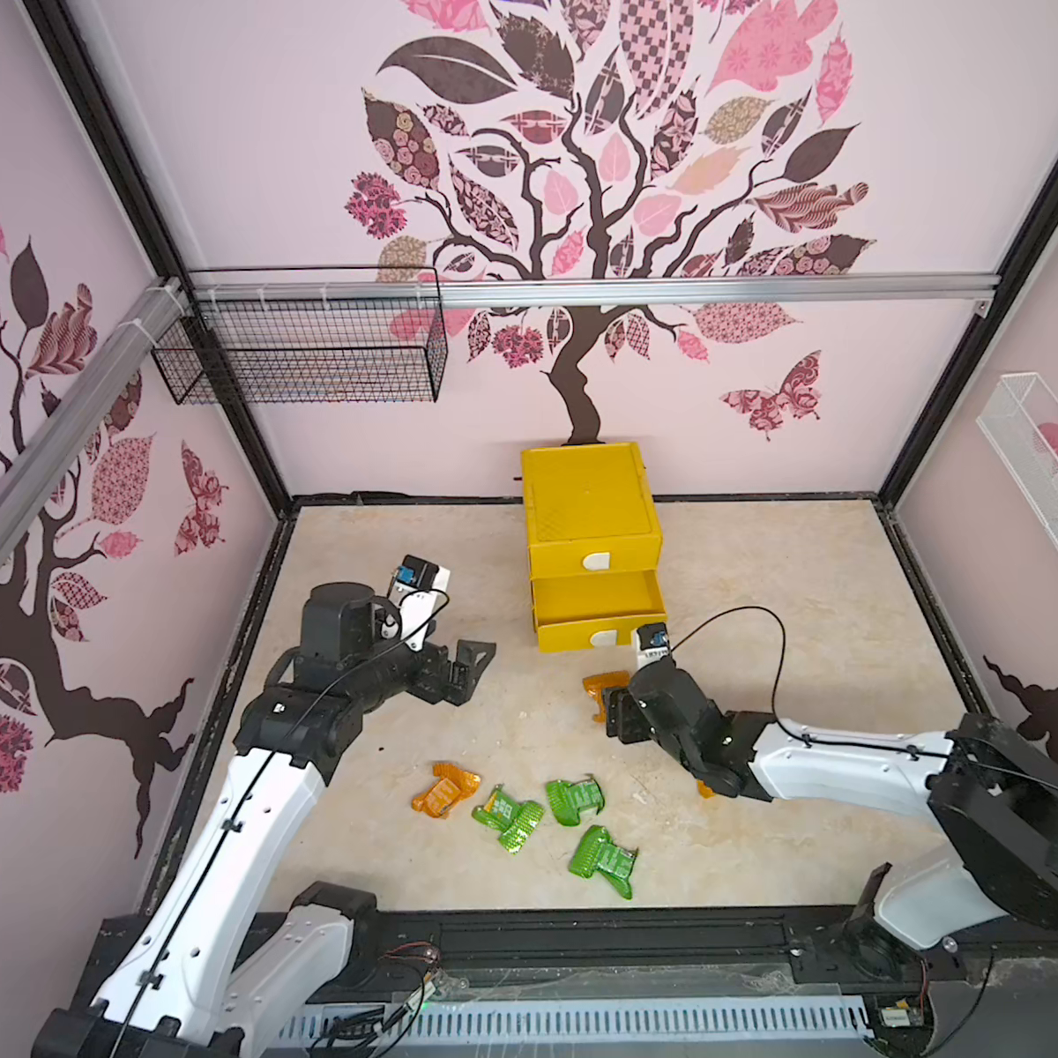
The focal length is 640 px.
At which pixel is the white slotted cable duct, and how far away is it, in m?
(408, 1020), 0.709 m
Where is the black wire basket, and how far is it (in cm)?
(238, 337), 107.0 cm
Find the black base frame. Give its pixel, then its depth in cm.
(1039, 981), 73.2 cm
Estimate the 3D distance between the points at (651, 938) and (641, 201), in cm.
95.5
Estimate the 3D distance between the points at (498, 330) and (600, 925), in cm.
86.5
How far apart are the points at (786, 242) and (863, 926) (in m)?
0.872
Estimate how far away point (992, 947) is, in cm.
76.4
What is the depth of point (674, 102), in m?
0.793
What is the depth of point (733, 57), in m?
0.756
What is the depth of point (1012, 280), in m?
0.917
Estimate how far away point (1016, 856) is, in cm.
43.3
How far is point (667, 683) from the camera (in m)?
0.666
